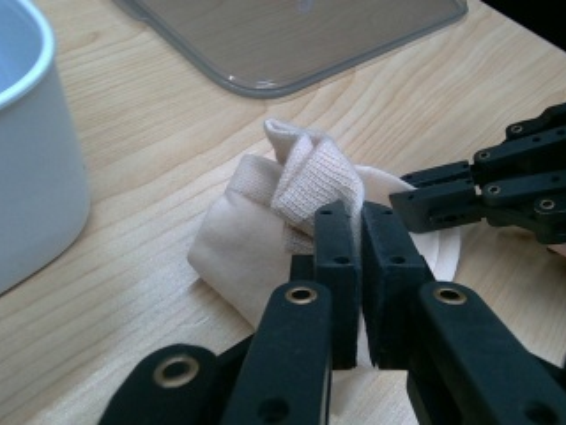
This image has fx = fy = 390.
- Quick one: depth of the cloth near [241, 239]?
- Roughly 11.9 centimetres
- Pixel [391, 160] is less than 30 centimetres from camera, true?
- Yes
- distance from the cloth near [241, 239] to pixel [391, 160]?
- Roughly 13.9 centimetres
